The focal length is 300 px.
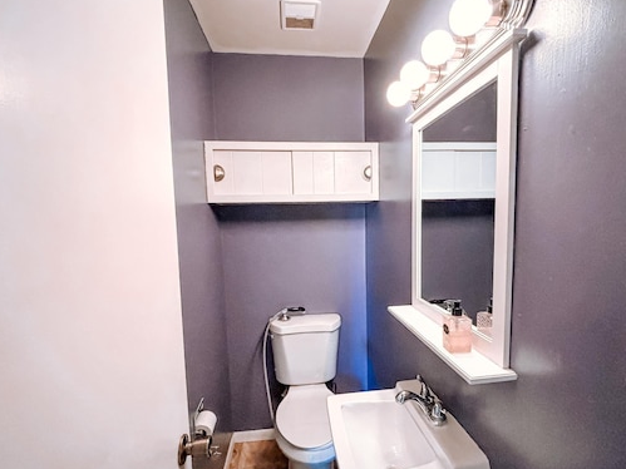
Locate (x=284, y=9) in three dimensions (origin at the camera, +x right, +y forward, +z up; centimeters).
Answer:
(-14, 158, 111)

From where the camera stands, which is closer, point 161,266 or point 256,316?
point 161,266

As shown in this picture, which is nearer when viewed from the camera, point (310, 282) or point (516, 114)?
point (516, 114)

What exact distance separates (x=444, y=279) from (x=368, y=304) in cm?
103

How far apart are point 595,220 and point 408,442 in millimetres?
936

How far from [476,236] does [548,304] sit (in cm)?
30

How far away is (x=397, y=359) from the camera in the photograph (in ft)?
4.80

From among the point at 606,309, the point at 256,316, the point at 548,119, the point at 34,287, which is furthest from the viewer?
the point at 256,316

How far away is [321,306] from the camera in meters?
2.03

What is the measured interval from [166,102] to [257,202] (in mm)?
1082

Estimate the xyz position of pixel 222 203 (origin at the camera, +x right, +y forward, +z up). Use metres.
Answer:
(-0.54, 1.85, 0.18)

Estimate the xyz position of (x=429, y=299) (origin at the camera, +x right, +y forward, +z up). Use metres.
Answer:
(0.45, 1.13, -0.25)

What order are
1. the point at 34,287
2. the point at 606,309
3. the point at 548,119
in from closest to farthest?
the point at 34,287 < the point at 606,309 < the point at 548,119

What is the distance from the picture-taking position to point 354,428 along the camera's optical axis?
1.07 m

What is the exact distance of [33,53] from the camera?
38 cm

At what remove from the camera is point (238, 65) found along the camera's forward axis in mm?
1968

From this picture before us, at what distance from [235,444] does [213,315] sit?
1016 mm

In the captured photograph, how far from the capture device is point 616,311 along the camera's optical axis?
0.45m

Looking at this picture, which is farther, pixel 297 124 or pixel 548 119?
pixel 297 124

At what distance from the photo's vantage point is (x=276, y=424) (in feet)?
4.95

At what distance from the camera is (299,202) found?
187 cm

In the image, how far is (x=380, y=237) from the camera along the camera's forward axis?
172 centimetres

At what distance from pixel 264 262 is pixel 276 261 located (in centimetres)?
8
